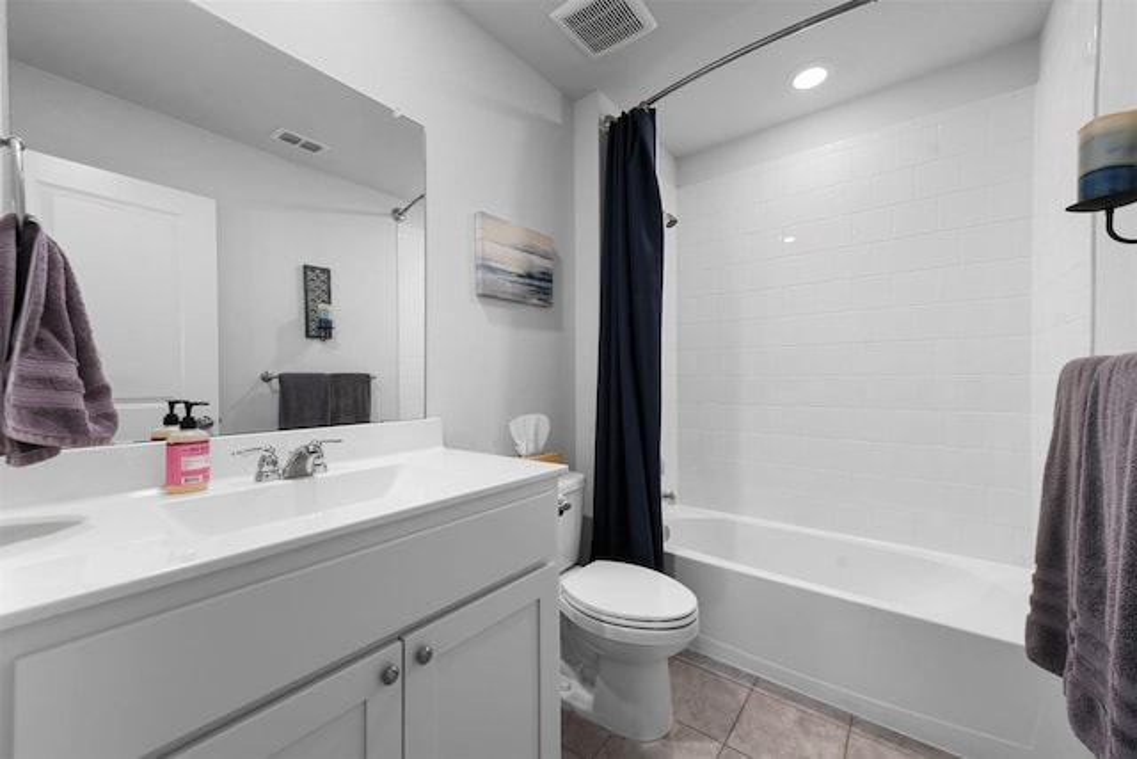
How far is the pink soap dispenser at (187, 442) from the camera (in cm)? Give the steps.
Edge pixels: (187, 401), (187, 493)
Real size ~ 18.9 cm
Size in pixels = 493 - 401 = 92 px
Focal length ~ 450 px
Depth = focal length * real size / size in pixels = 450 * 18.9 / 92 = 92.4 cm
